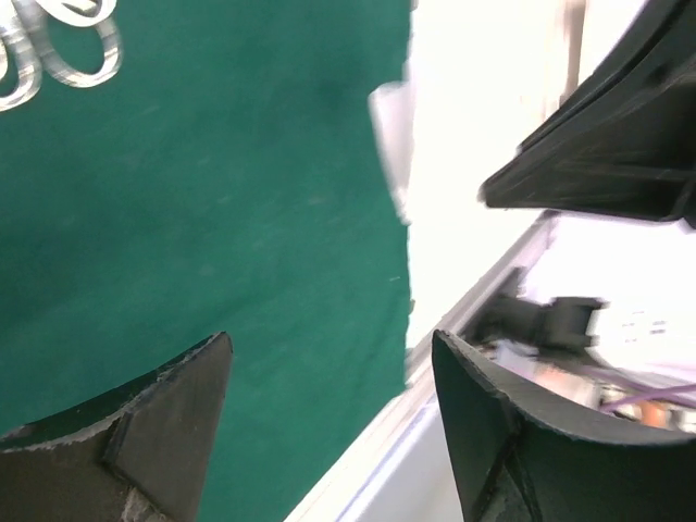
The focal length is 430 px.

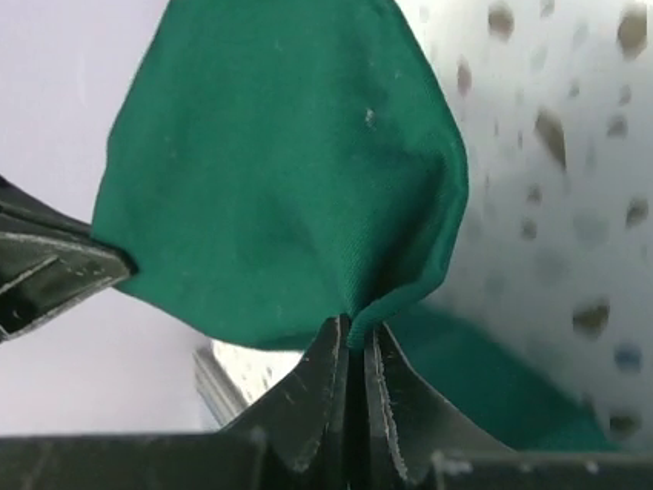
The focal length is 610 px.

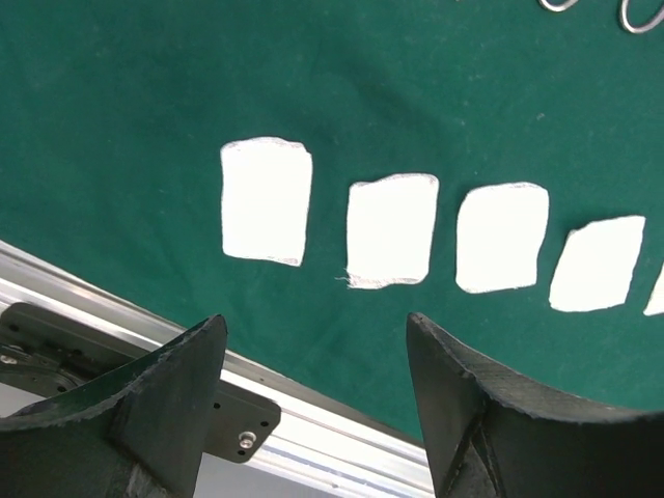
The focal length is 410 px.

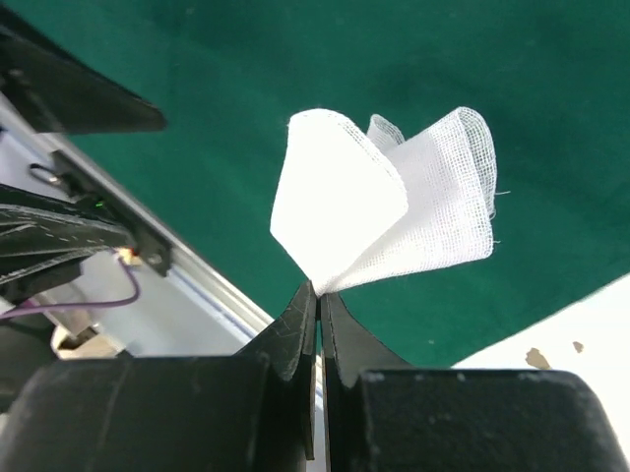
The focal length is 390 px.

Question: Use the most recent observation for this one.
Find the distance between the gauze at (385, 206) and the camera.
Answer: Close to 110 mm.

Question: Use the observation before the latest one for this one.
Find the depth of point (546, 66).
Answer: About 200 mm from the camera.

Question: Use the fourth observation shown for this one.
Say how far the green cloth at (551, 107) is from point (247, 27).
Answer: About 169 mm apart.

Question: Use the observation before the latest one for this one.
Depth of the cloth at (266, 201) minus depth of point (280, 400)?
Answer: Something like -80 mm.

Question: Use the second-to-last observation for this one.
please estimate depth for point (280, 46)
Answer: Estimated at 192 mm.

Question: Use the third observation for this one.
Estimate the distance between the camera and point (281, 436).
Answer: About 327 mm.

